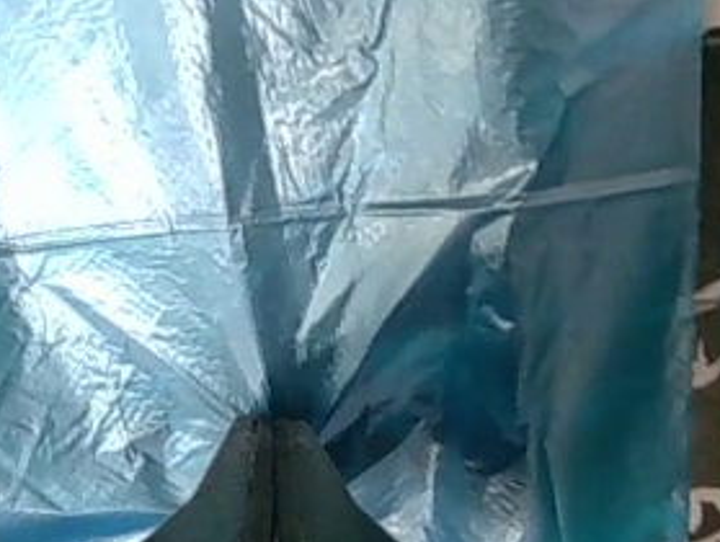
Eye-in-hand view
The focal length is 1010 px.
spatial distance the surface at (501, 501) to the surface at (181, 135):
7.0 centimeters
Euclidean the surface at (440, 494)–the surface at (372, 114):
4.9 centimeters
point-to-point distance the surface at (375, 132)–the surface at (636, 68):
3.3 centimeters
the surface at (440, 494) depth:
11.2 centimeters
